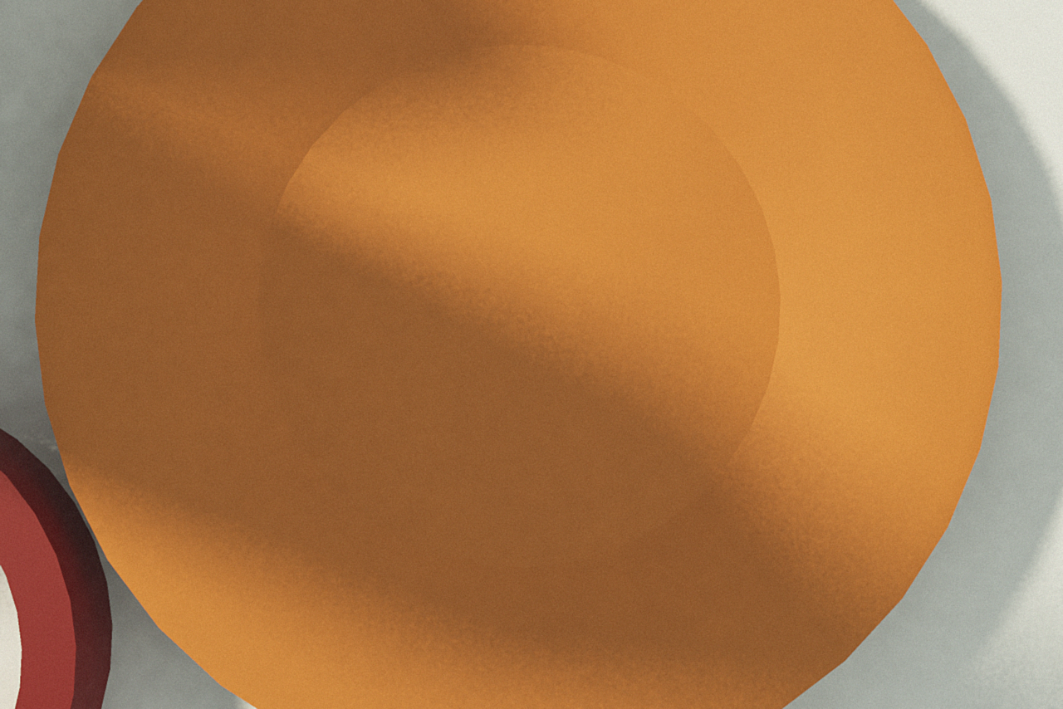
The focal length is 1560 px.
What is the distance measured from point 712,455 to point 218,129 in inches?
4.37

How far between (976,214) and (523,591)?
108 mm

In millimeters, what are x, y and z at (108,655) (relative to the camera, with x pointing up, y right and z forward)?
(-57, -81, 297)

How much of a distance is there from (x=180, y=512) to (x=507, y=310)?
7.1cm

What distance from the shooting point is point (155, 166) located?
28.7 cm

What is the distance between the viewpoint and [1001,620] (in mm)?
299

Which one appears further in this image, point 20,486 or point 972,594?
point 972,594

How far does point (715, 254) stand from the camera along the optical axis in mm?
296

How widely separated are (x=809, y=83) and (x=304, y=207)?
0.320 feet

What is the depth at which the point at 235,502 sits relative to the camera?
289 millimetres

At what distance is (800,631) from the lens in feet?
0.930

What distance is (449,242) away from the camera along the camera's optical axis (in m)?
0.296

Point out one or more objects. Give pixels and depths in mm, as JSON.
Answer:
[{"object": "plate", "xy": [518, 341], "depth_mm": 295}]

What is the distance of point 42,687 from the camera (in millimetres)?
275

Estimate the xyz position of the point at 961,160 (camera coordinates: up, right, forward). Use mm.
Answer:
(35, 78, 283)

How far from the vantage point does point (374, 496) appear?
0.295 meters
